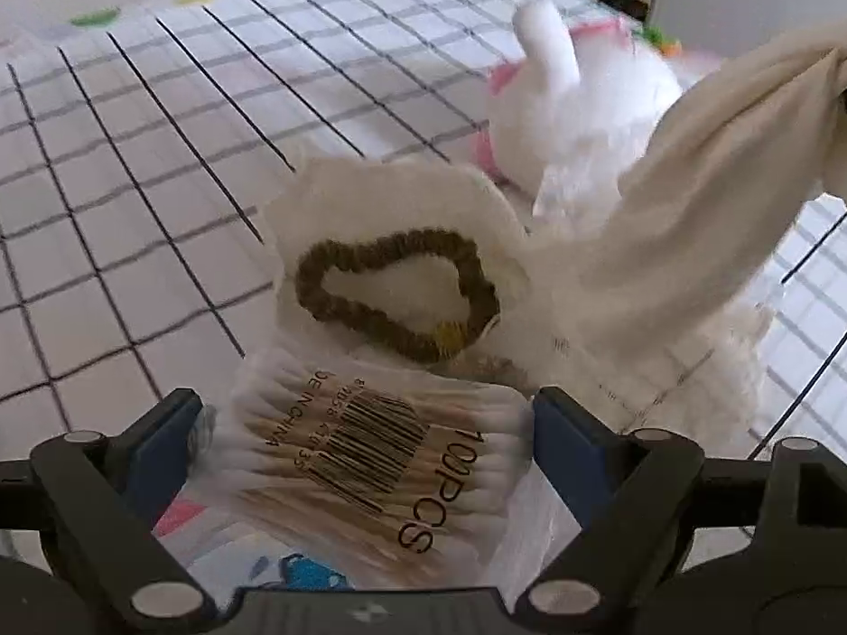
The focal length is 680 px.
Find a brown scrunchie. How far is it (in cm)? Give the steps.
Pixel: (421, 242)
Endpoints: (308, 310), (494, 288)
Span in the image = √((494 - 308)² + (310 - 288)²) = 187 px
Actual span ≈ 7.4 cm
Depth = focal length × actual span / span in the image = 680 × 7.4 / 187 = 26.9 cm
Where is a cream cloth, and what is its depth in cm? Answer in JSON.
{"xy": [762, 135], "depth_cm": 14.1}
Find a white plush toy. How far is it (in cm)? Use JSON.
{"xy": [591, 87], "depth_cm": 28.7}
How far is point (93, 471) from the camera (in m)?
0.087
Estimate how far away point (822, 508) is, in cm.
7.2
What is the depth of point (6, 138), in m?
0.357
